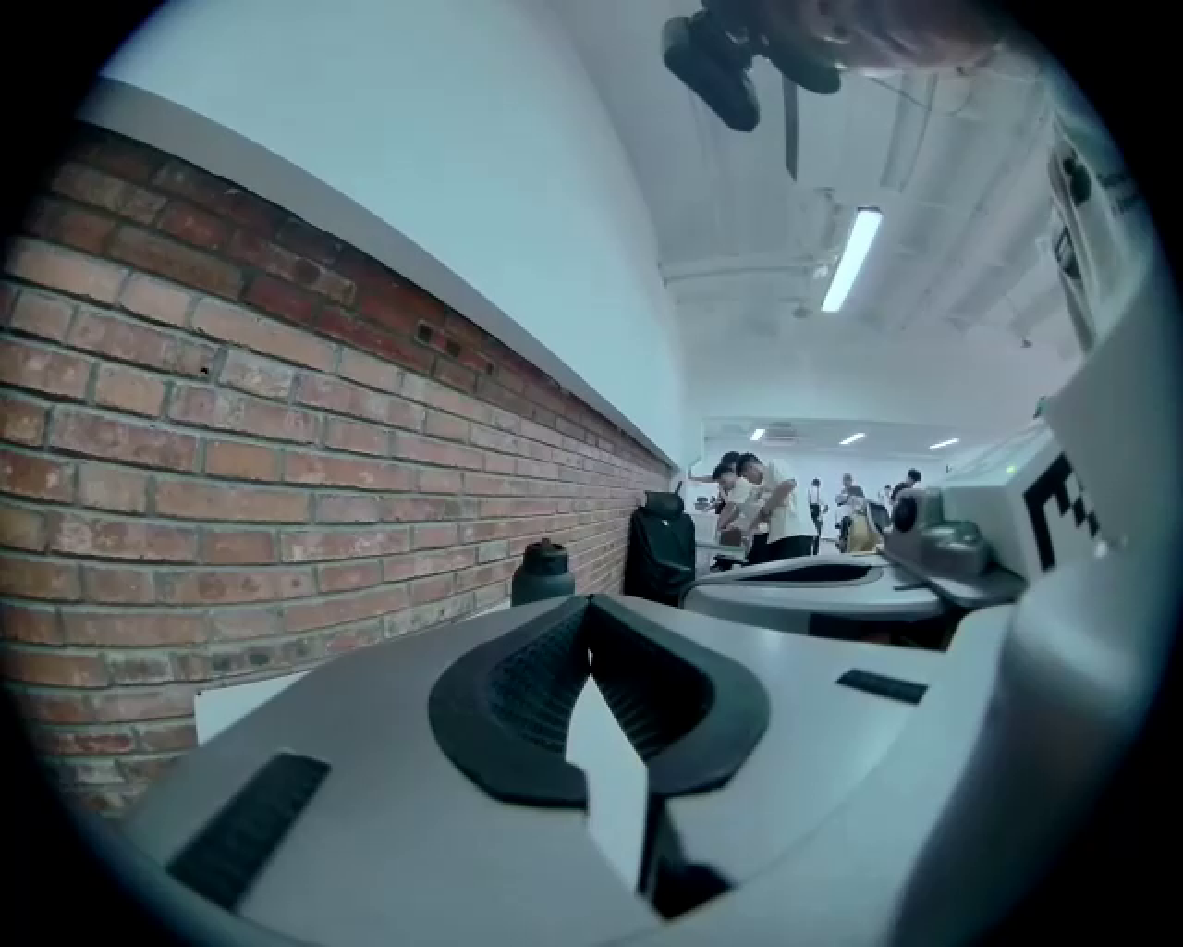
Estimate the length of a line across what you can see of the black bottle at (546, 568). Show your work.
Real size ≈ 11.5 cm
Edges: (514, 575), (569, 564)
Size in the image = √((569 − 514)² + (575 − 564)²) = 56 px
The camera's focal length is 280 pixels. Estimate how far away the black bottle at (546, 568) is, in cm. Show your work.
Distance from the camera = focal length × real size ÷ size in the image = 280 × 11.5 ÷ 56 = 57.5 cm
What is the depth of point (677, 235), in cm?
185.5
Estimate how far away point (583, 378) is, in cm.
80.2
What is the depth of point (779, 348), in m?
3.014
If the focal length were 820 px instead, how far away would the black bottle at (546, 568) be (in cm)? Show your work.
Distance from the camera = focal length × real size ÷ size in the image = 820 × 11.5 ÷ 56 = 168.4 cm
